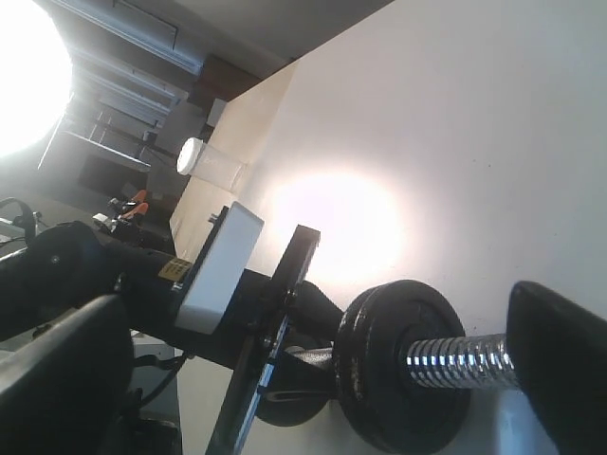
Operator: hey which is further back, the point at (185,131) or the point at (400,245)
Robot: Comparing the point at (185,131) with the point at (400,245), the object at greater depth is the point at (185,131).
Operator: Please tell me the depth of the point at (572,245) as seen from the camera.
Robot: The depth of the point at (572,245) is 249 millimeters.
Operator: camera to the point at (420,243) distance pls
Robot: The point at (420,243) lies at roughly 360 millimeters from the camera.
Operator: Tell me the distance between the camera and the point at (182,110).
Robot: The distance between the lens and the point at (182,110) is 4243 millimeters.
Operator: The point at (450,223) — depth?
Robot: In this image, the depth of the point at (450,223) is roughly 339 millimeters.
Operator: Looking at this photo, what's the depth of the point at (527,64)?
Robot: The scene depth at the point at (527,64) is 331 millimeters.
